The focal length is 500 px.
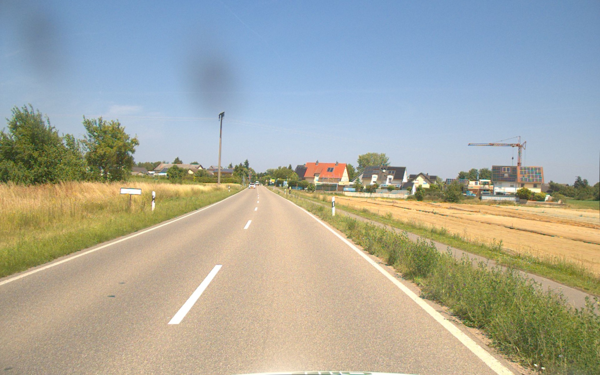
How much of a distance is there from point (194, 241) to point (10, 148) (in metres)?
23.3

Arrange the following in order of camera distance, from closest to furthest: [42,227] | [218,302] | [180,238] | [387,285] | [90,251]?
[218,302]
[387,285]
[90,251]
[180,238]
[42,227]

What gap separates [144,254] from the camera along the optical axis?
10.7 meters

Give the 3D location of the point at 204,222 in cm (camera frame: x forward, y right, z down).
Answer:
(1989, -397, 142)

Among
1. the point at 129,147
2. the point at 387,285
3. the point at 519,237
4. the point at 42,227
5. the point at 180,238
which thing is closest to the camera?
the point at 387,285

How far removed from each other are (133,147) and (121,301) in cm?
3498

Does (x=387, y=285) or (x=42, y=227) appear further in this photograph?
(x=42, y=227)

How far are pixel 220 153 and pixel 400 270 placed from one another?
235 feet

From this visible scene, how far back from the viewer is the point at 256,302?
6.57 meters

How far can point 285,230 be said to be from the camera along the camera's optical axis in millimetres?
17052

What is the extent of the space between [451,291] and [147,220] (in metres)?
13.5

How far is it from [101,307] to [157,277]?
199cm

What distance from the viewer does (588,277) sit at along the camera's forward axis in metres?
13.0

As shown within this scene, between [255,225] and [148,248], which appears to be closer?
[148,248]

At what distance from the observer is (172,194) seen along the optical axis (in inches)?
1566

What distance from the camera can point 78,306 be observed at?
628 centimetres

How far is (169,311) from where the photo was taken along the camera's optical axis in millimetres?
6072

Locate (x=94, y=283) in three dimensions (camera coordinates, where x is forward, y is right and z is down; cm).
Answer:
(773, -322, 145)

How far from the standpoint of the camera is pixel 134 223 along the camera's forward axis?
635 inches

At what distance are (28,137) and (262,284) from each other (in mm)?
29919

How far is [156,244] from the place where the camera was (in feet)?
41.5

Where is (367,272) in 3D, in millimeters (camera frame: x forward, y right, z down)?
(9064, 1119, 1503)

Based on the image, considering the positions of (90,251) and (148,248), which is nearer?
(90,251)
